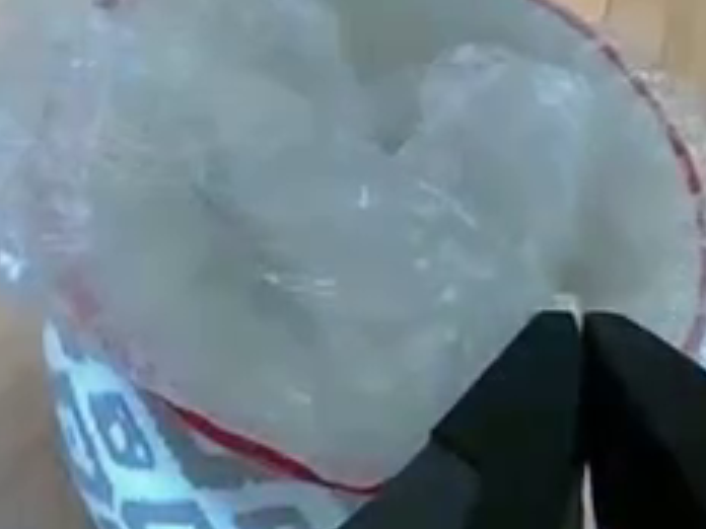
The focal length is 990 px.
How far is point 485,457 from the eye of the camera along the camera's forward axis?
0.234 feet

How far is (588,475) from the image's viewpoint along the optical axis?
9.4 centimetres

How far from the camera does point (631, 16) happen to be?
0.31 meters

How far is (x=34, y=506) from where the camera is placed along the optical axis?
0.20 m

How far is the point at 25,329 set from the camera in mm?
213

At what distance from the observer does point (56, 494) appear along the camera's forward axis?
19.8 centimetres

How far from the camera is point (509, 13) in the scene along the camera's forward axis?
149 mm
